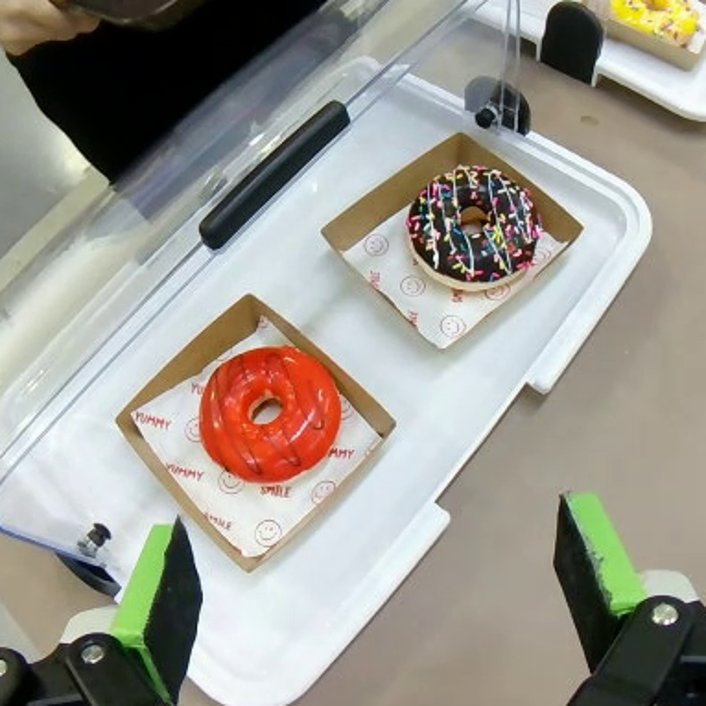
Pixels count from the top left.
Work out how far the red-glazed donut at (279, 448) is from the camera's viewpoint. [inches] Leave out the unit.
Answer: 15.7
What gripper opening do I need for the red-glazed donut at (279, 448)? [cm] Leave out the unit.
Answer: 9.0
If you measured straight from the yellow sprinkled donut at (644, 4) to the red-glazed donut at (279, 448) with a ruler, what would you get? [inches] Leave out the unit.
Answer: 20.8
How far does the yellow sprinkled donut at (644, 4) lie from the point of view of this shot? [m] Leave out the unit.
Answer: 0.560
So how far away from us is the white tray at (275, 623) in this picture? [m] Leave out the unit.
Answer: 0.380
